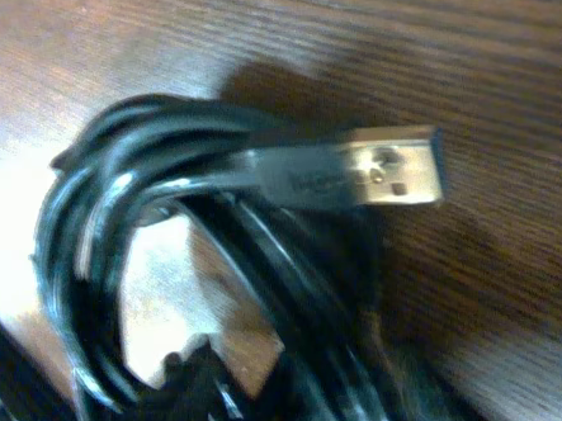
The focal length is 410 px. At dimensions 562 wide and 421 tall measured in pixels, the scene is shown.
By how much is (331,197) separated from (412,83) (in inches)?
1.09

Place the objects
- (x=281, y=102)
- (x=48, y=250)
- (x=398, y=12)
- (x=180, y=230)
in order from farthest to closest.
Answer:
(x=180, y=230) > (x=48, y=250) > (x=281, y=102) > (x=398, y=12)

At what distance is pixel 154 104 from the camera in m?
0.096

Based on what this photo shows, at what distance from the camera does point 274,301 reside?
87 millimetres

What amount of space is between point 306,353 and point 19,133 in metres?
0.185

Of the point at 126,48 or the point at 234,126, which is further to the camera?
the point at 126,48

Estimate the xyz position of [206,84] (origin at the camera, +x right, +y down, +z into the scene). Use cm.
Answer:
(-2.0, -3.3, 11.1)

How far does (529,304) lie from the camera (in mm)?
75

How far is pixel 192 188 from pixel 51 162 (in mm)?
134

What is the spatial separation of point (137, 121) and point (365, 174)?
57mm

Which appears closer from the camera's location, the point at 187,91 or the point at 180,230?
the point at 187,91

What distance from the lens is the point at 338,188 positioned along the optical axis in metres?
0.068

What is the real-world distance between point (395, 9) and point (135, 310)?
164 millimetres

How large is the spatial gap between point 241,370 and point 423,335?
0.255ft

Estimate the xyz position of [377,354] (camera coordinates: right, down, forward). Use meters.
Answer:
(0.021, 0.032, 0.089)

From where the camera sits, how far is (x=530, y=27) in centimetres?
6.1

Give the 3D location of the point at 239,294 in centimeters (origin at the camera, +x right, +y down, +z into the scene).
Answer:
(-1.3, 2.7, 13.3)

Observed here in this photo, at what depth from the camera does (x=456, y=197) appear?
77 millimetres

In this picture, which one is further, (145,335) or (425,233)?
(145,335)

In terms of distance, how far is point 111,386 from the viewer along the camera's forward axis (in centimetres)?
12.7

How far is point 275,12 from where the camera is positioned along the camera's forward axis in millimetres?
90

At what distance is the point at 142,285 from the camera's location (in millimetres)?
175

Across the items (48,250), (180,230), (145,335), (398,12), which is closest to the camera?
(398,12)
